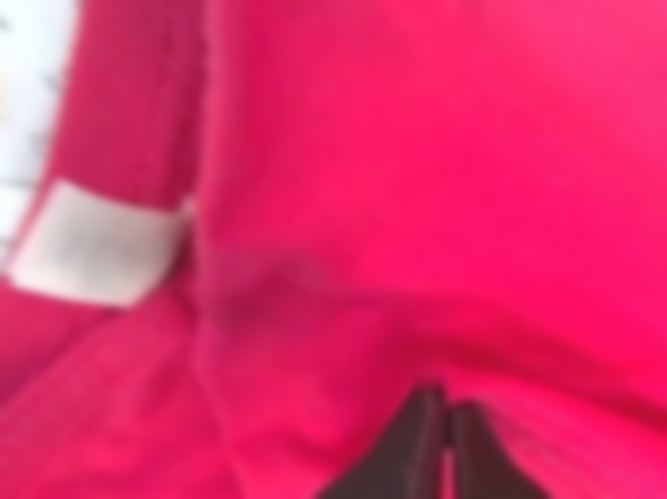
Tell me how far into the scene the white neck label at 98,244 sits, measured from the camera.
15.2 centimetres
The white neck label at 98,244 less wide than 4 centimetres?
yes
